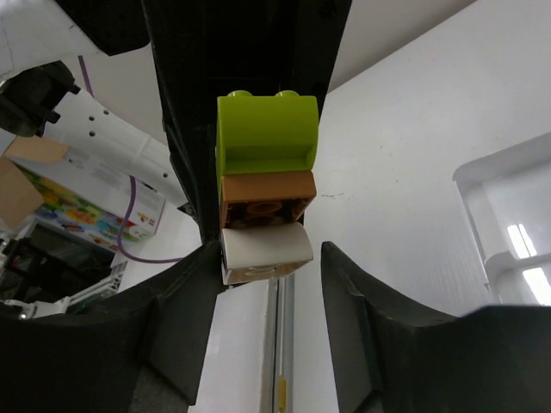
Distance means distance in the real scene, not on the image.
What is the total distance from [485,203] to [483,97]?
0.533 ft

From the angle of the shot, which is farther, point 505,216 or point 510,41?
point 510,41

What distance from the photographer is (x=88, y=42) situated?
25.2 centimetres

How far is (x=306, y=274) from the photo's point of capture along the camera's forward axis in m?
0.472

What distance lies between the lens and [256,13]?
14.3 cm

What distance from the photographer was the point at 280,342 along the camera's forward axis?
0.442 m

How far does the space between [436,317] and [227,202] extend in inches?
2.74

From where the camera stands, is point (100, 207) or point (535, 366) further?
point (100, 207)

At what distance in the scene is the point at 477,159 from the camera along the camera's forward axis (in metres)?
0.347

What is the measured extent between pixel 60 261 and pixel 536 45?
8.743 feet

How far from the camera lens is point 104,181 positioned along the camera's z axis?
79.9 cm

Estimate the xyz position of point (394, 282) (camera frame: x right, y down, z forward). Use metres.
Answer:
(0.127, 0.089, 0.382)

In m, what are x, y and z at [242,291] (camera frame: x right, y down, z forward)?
(-0.064, 0.138, 0.533)

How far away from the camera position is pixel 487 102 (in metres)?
0.427

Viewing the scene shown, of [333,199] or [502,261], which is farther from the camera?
[333,199]

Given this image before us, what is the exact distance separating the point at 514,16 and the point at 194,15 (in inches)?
21.14

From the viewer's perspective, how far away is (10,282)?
6.650 ft

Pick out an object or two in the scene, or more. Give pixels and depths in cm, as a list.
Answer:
- lime green lego (265, 125): 10.5 cm
